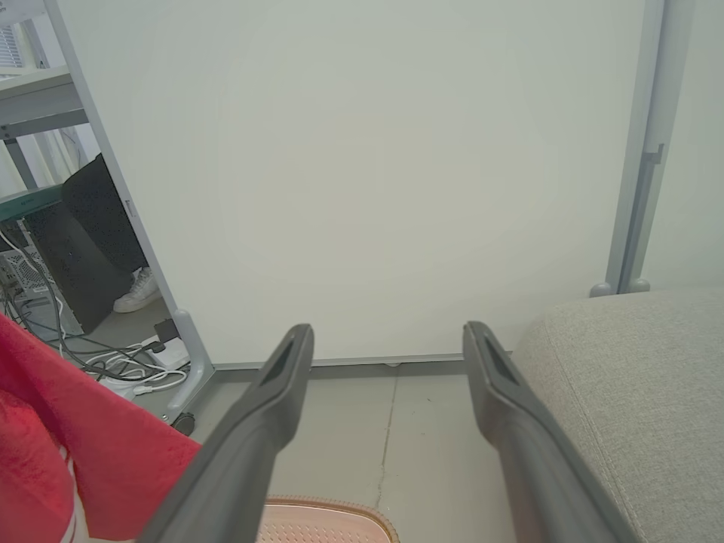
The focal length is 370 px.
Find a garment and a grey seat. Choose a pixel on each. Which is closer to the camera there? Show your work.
Garment: at (90, 197), depth ~ 133.2 cm
Grey seat: at (700, 383), depth ~ 32.3 cm
Compare the depths: 32.3 < 133.2
Closer: grey seat
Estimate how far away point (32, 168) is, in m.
1.467
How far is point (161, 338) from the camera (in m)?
1.189
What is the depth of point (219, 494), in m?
0.061
